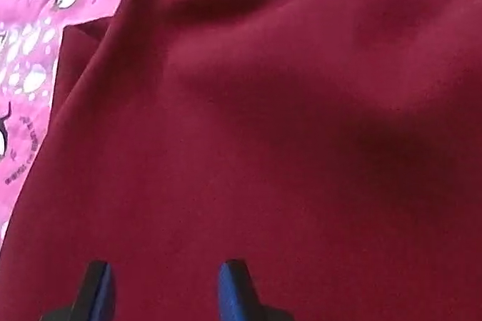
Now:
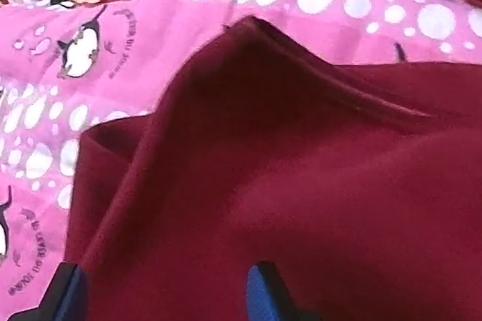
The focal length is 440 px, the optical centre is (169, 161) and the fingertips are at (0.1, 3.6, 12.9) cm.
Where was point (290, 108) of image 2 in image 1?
out of view
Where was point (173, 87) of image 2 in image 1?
out of view
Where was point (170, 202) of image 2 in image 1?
[128, 64]
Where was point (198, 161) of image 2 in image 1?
[153, 32]
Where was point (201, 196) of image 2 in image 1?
[154, 58]
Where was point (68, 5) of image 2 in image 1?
out of view
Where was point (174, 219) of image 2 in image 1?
[132, 77]
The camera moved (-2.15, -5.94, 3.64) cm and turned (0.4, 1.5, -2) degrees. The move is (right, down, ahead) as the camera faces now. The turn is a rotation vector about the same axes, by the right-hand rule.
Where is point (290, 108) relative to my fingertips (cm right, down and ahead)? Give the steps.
In image 1: out of view, so can't triangulate
Depth by eye ≈ 15.6 cm
Right of the camera ≈ 4.5 cm
Down from the camera ≈ -1.9 cm
Offset = (right, down, depth) − fingertips = (4.5, -1.9, 15.6) − (0.1, 3.6, 12.9) = (4.4, -5.5, 2.7) cm
Between the fingers? no
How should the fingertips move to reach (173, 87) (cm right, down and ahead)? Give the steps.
In image 1: out of view, so can't triangulate
Depth by eye ≈ 16.2 cm
Right of the camera = (x − centre x) × depth ÷ focal length = (173 − 169) × 16.2 ÷ 440 = 0.1 cm
Down from the camera = (y − centre y) × depth ÷ focal length = (87 − 161) × 16.2 ÷ 440 = -2.7 cm
Offset = (right, down, depth) − fingertips = (0.1, -2.7, 16.2) − (0.1, 3.6, 12.9) = (0.0, -6.3, 3.3) cm
Between the fingers? no
